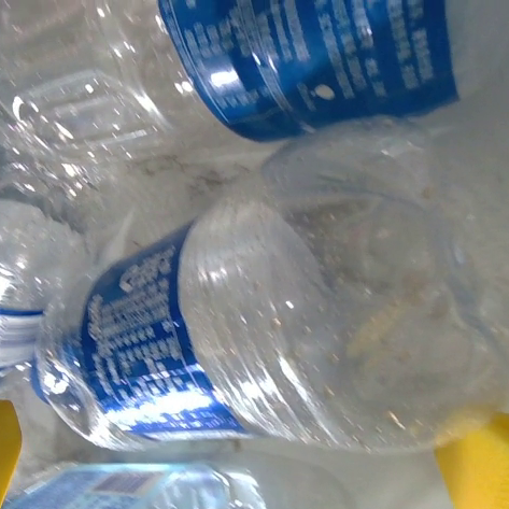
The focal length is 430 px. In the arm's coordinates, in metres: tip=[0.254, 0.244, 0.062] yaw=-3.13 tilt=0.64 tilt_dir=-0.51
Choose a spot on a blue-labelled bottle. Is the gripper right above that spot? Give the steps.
Blue-labelled bottle: at (20, 221)
Where the gripper would land: (227, 425)
Offset right in the image ≈ -0.084 m
Offset up in the image ≈ 0.044 m
Image right, in the arm's axes = (cos(yaw), sin(yaw)) = (cos(-3.13), sin(-3.13)) = (-1.000, -0.012)
Image up, in the arm's axes = (-sin(yaw), cos(yaw)) = (0.012, -1.000)
Move = offset right * image right + offset up * image up = -0.084 * (-1.000, -0.012) + 0.044 * (0.012, -1.000) = (0.085, -0.043) m
New position = tip + move = (0.254, 0.244) + (0.085, -0.043) = (0.339, 0.201) m
Length of the move = sqrt(0.085^2 + (-0.043)^2) = 0.095 m
Lined up (within 0.02 m)? 0.095 >= 0.02, so no
